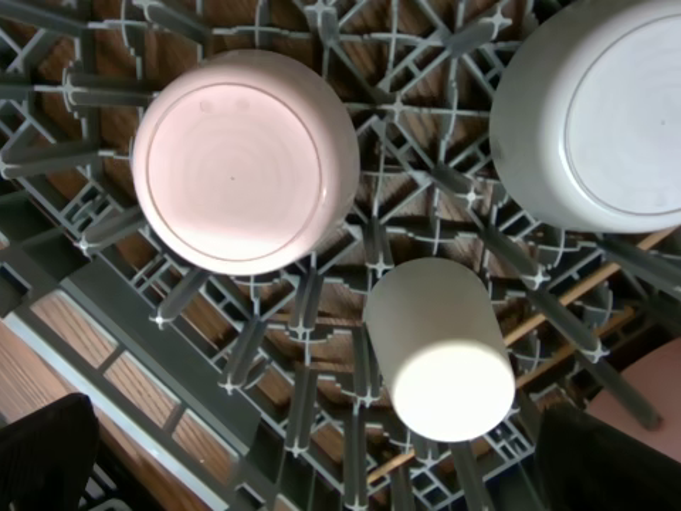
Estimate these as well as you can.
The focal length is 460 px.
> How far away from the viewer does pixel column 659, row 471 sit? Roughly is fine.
3 inches.
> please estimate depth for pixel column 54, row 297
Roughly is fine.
10 inches.
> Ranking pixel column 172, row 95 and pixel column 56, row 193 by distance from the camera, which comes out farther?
Pixel column 56, row 193.
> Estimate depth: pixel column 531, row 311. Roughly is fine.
12 inches.
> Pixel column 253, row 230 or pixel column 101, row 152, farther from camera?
Pixel column 101, row 152.
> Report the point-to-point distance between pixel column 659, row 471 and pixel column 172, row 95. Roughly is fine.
8 inches.
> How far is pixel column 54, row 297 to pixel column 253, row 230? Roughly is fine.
5 inches.
